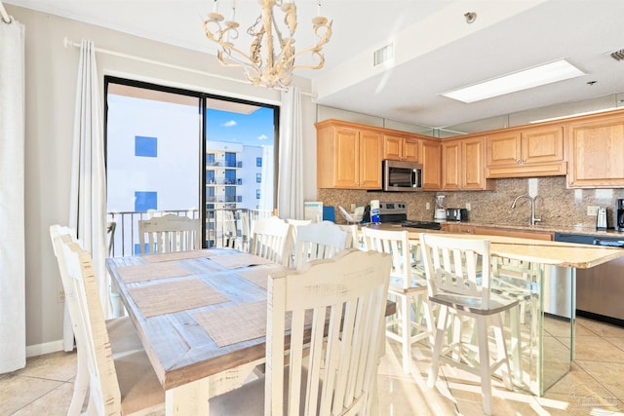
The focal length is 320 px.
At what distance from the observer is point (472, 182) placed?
183 inches

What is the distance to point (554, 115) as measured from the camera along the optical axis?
13.1 ft

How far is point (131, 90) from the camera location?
3.07 metres

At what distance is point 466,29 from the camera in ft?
7.44

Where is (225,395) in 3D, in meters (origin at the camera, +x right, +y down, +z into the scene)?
(-0.30, 0.65, 1.11)

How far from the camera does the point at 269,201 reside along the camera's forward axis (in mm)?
3838

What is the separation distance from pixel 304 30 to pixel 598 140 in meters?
3.33

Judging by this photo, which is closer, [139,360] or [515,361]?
[139,360]

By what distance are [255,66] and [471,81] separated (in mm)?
2313

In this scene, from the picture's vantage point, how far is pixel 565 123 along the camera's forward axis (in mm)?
3676

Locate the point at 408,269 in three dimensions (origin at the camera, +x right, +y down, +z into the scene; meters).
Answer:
(0.64, 0.41, 2.14)

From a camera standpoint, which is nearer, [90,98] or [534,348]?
[534,348]

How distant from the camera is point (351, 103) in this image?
3.93 metres

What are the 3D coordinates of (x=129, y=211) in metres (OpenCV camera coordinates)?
(-1.99, 0.04, 3.49)

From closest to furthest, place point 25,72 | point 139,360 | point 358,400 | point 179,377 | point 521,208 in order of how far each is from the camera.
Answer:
point 179,377, point 358,400, point 139,360, point 25,72, point 521,208

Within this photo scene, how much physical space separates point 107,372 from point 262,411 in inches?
19.4

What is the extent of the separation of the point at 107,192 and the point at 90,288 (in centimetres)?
255

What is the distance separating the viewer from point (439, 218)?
501 centimetres

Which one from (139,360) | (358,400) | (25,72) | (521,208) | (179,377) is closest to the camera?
(179,377)

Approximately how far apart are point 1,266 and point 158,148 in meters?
1.77

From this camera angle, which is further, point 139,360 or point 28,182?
point 28,182

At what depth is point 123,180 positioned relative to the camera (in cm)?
326

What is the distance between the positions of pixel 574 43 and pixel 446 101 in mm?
1489
